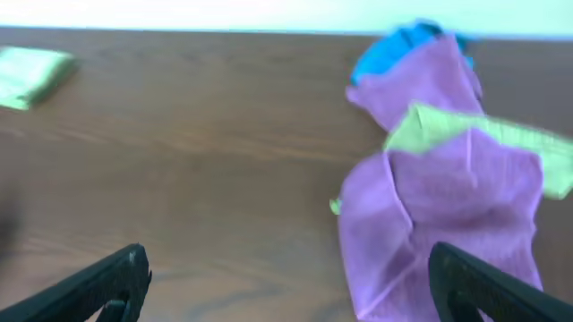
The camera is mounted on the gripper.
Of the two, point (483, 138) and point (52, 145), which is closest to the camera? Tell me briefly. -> Of point (483, 138) and point (52, 145), the lower depth value goes to point (483, 138).
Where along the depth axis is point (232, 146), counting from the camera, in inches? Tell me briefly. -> From where the picture was taken, point (232, 146) is about 18.1 inches away.
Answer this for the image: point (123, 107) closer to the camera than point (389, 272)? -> No
